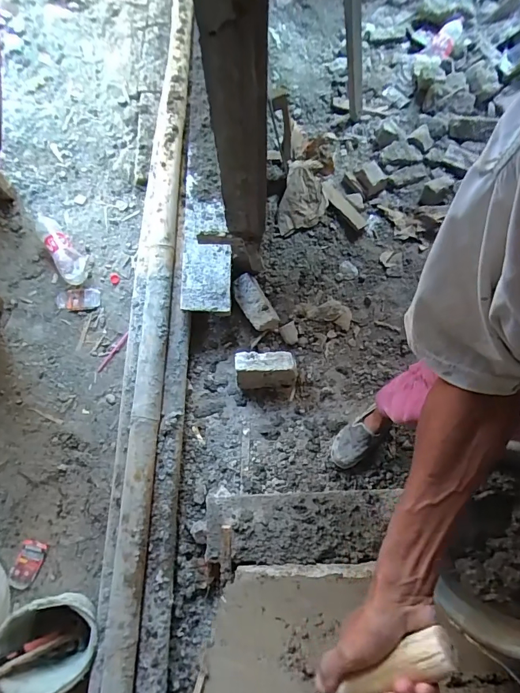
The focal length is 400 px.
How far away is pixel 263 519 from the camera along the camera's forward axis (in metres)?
1.182

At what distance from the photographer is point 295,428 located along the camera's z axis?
132.7 cm

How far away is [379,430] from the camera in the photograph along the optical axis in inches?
49.15

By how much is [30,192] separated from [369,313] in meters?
1.432

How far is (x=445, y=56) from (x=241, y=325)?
1632mm

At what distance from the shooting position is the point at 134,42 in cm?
199.7

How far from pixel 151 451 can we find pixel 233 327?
509 mm

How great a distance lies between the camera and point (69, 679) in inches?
40.11

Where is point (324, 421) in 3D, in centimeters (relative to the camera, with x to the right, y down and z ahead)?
(21.8, 25.5, 133.8)

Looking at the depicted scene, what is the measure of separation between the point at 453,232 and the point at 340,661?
384 millimetres

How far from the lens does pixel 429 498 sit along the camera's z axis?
1.226 ft

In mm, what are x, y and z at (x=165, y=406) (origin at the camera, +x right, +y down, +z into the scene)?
(-290, 184, 1211)

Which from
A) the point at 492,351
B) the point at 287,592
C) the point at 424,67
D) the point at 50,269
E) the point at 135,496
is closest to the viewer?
the point at 492,351

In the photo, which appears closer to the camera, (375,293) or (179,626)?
(179,626)

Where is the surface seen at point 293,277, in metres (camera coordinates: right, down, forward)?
(0.126, -0.257, 1.475)

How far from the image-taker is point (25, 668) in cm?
106.6

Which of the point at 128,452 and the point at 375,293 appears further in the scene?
the point at 375,293

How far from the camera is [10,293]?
58.12 inches

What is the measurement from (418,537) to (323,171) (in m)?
1.494

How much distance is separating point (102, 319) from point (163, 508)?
2.365 ft

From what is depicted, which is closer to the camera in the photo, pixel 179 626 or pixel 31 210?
pixel 179 626

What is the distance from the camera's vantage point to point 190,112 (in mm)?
1533

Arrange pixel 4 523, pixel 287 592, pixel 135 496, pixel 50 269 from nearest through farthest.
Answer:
pixel 287 592 → pixel 135 496 → pixel 4 523 → pixel 50 269
